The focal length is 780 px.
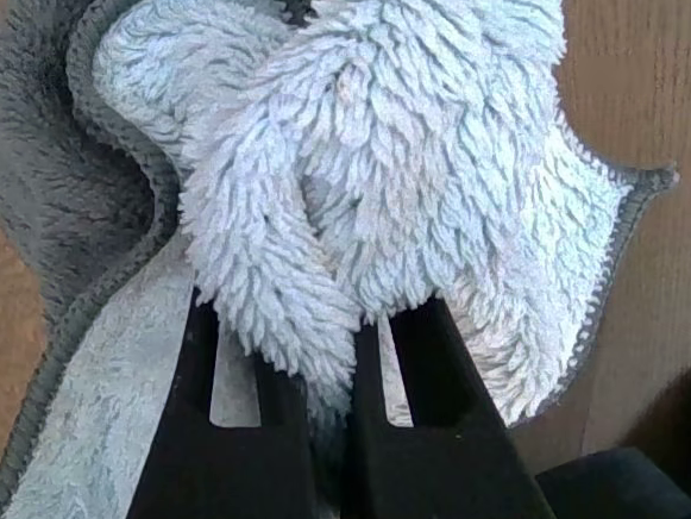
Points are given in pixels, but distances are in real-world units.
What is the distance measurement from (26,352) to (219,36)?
0.45 metres

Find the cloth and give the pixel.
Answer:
[390,99]

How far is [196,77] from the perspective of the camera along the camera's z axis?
11.7 centimetres

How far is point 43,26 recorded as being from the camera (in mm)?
120

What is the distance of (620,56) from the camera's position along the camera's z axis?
476 mm

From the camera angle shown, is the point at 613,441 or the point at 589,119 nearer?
the point at 589,119

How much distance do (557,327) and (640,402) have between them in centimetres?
49.1

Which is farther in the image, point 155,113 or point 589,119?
point 589,119

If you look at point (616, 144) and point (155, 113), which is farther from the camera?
point (616, 144)

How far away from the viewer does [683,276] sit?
55.2cm

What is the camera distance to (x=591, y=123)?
49.2cm

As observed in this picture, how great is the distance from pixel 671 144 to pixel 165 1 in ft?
1.48

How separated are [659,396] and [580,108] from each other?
0.23m

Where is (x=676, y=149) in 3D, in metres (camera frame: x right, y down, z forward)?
(0.201, -0.068, 0.508)

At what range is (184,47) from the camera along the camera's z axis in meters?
0.12

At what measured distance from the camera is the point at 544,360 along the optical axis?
0.14 meters

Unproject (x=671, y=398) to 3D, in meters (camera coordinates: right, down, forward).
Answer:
(0.230, 0.099, 0.597)

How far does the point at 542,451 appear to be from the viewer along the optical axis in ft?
1.99
